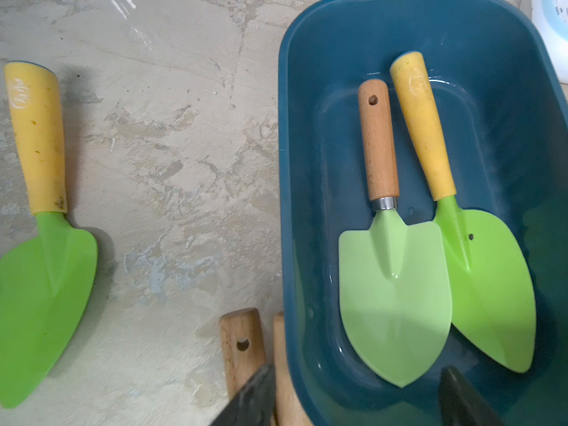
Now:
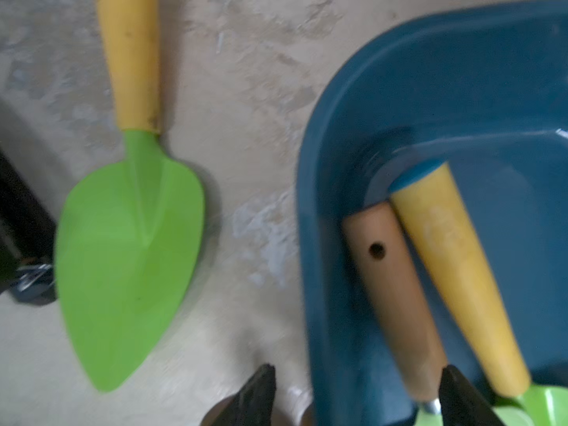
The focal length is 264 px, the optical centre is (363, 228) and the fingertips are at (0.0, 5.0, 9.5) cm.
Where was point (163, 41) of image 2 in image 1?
[69, 150]
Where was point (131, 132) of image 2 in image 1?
[42, 214]
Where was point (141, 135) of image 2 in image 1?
[49, 215]
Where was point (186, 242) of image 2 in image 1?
[84, 283]
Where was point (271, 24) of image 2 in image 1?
[149, 126]
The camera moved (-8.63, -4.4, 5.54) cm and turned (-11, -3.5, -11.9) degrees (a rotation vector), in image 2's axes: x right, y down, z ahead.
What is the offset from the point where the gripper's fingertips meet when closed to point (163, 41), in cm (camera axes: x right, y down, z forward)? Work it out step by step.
Match in image 1: (69, 150)
Lens distortion: small
Corrected for the turn = (69, 150) rotated by (11, 3.5, 11.9) degrees = (104, 37)
Shift in x = 104 - 163 = -59 px
Pixels from centre = 104 - 363 = -259 px
Depth = (focal length * move right - pixels from centre * move ahead) / shift = (264 * (-8.63) - (-259) * 5.54) / (-59) = (-2278.32 - (-1434.86)) / (-59) = -843.46 / (-59) = 14.3 cm
Right of the camera: about -10.8 cm
Down from the camera: about -9.5 cm
From the fingertips = (right, down, depth) - fingertips = (-10.8, -9.5, 14.3) - (0.0, 5.0, 9.5) = (-10.8, -14.5, 4.8) cm
Between the fingers? no
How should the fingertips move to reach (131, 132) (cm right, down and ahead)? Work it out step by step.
Match in image 1: (42, 214)
Lens distortion: small
Corrected for the turn = (42, 214) rotated by (11, 3.5, 11.9) degrees = (79, 101)
Shift in x = 79 - 131 = -52 px
Pixels from centre = 79 - 363 = -284 px
Depth = (focal length * move right - pixels from centre * move ahead) / shift = (264 * (-8.63) - (-284) * 5.54) / (-52) = (-2278.32 - (-1573.36)) / (-52) = -704.96 / (-52) = 13.6 cm
Right of the camera: about -11.9 cm
Down from the camera: about -4.7 cm
From the fingertips = (right, down, depth) - fingertips = (-11.9, -4.7, 13.6) - (0.0, 5.0, 9.5) = (-11.9, -9.7, 4.1) cm
Between the fingers? no
